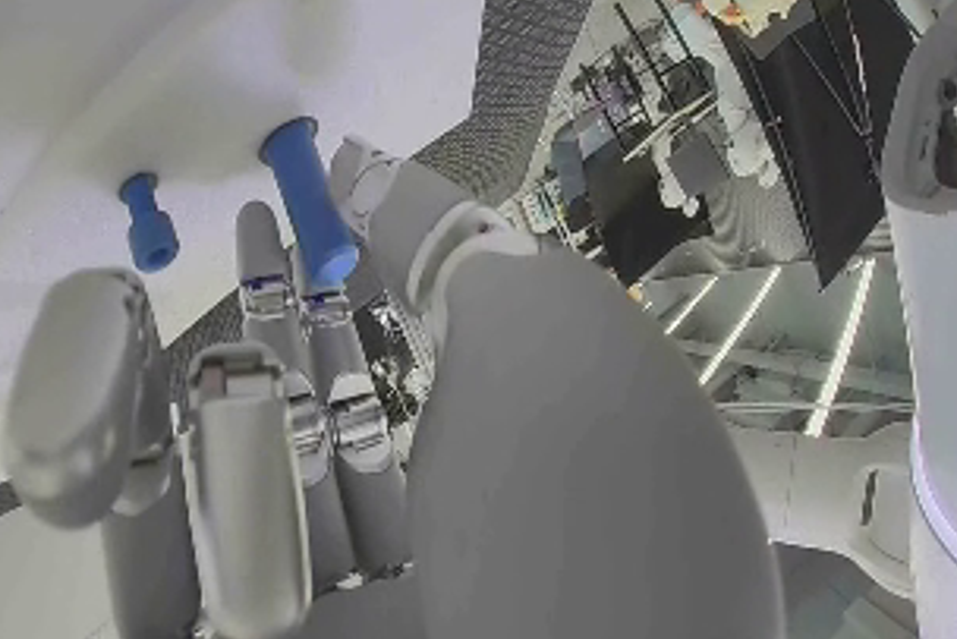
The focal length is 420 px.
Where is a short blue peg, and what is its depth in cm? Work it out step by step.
Location: (152, 221)
Opposite edges: (141, 173), (158, 269)
Size in pixels = √((158 − 141)² + (269 − 173)²) = 97 px
True size ≈ 2.3 cm
Distance from the camera = focal length × true size ÷ size in pixels = 420 × 2.3 ÷ 97 = 10.0 cm
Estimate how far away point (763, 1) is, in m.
0.971
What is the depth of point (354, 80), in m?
0.138
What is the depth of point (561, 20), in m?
0.197
